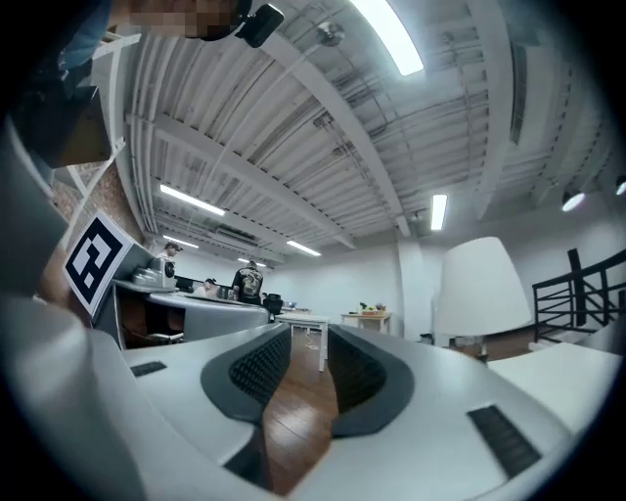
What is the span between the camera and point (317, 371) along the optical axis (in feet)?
5.178

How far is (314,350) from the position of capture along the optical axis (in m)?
2.383

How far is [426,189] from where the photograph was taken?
2.094m

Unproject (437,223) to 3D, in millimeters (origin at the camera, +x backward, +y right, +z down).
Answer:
(-2052, 2127, -440)

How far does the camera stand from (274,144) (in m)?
1.635

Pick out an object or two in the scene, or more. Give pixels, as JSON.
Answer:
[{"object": "lamp shade", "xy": [478, 289]}]

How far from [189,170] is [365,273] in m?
4.337

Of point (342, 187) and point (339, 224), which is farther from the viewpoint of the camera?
point (339, 224)

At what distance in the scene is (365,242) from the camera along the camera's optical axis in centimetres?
388.9

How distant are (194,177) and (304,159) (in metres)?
1.993

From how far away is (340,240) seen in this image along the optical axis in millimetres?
3663

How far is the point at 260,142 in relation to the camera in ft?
5.243

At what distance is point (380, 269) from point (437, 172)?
7.973 feet

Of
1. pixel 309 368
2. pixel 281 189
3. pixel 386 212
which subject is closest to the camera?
pixel 309 368

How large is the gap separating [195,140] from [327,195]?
2171 mm

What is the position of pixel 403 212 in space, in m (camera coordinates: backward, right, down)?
(-2.313, 1.592, -0.642)

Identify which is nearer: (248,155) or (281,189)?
(248,155)

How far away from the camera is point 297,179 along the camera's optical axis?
2227 millimetres
